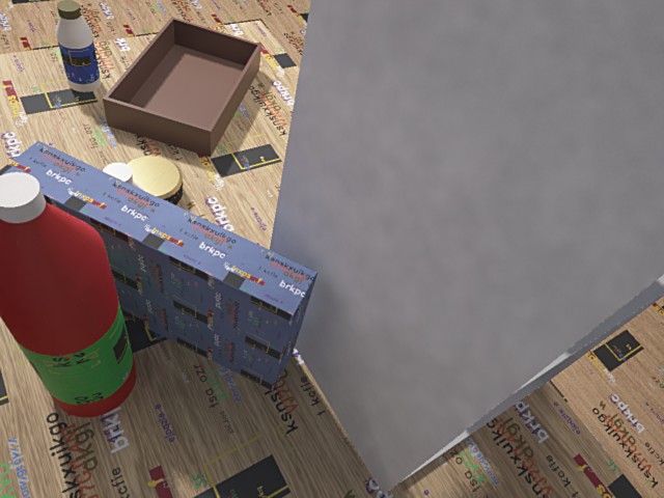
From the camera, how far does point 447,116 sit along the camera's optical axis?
295 millimetres

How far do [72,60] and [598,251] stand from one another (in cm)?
81.5

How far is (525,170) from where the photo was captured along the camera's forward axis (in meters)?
0.262

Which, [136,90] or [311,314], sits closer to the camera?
[311,314]

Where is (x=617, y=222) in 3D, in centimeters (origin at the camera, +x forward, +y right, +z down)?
(22.9, 12.6, -1.2)

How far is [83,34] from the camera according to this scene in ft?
2.539

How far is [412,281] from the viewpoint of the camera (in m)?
0.380

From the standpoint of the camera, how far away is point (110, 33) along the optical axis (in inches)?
82.14

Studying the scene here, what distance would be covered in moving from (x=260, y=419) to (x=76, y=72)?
2.006ft

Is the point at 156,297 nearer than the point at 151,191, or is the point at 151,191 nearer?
the point at 156,297

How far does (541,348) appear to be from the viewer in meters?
0.293

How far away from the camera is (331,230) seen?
461 millimetres

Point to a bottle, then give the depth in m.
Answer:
[77,48], 0.780 m

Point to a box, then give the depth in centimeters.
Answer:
(183, 269), 48.4 centimeters

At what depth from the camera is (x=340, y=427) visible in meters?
0.598

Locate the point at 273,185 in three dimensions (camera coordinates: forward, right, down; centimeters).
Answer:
(80.2, -9.1, -9.9)

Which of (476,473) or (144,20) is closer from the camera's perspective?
(476,473)

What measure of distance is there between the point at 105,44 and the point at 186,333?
0.619 meters

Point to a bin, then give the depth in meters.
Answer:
(184, 86), 0.893 meters

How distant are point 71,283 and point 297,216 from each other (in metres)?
0.214
